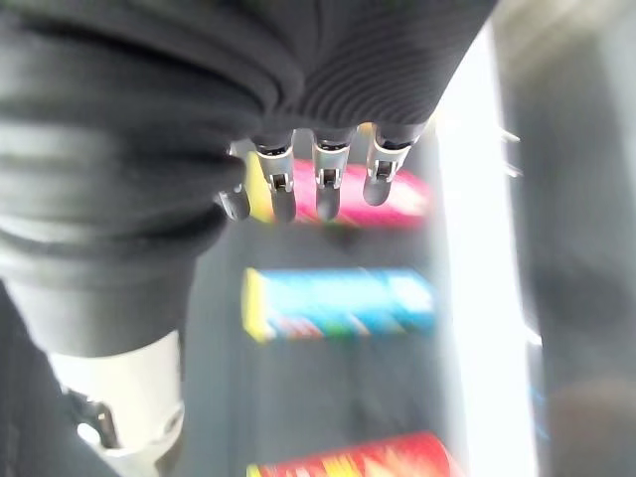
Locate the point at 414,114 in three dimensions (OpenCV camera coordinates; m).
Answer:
(0.033, -0.041, 0.092)

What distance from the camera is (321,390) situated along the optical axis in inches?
18.96

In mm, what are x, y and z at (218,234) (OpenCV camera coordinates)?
(-18, -4, 66)

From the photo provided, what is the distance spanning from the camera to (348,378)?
0.483 meters

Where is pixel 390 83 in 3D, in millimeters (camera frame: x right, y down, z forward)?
(20, -40, 73)

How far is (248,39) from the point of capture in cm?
4.8

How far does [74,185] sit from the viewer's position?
0.142 ft

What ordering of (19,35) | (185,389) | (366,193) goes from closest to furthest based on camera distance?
(19,35), (366,193), (185,389)

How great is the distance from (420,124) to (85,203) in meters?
0.096

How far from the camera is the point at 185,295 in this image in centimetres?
6.6

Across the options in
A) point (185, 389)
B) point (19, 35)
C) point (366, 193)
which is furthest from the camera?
point (185, 389)

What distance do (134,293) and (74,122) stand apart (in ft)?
0.090

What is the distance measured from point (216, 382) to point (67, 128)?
465mm

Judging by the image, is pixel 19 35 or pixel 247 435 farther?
pixel 247 435

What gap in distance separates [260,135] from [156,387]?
0.078 metres

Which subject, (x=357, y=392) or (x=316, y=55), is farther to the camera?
(x=357, y=392)

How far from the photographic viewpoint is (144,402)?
6.9cm

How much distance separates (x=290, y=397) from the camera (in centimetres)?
47.5

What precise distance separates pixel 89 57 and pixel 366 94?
0.192ft

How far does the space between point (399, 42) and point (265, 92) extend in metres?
0.027

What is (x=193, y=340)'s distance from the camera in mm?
445

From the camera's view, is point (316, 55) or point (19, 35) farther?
point (316, 55)

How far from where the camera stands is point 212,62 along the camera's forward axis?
1.87 inches
